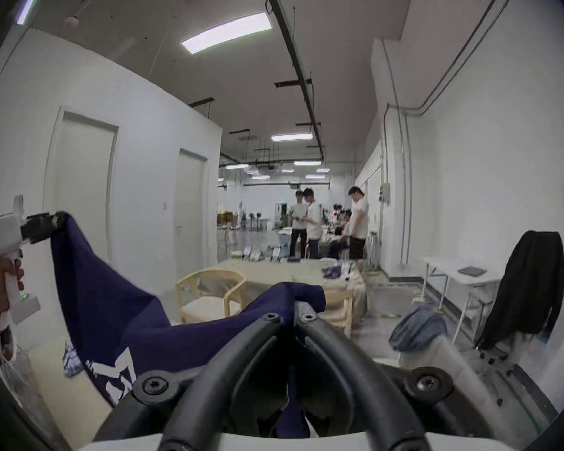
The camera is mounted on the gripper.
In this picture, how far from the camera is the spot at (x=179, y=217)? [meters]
3.03
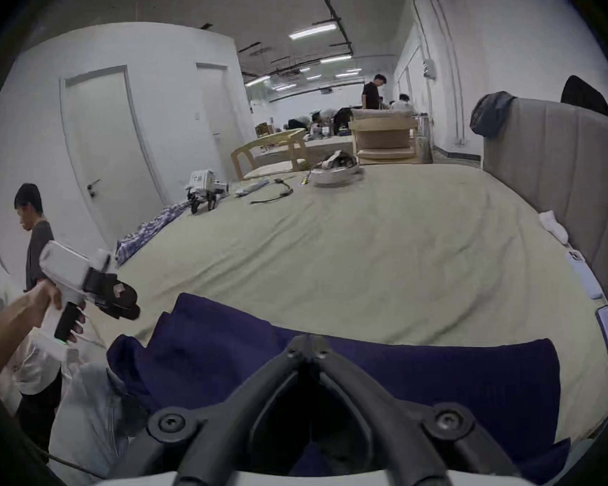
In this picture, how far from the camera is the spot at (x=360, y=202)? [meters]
0.58
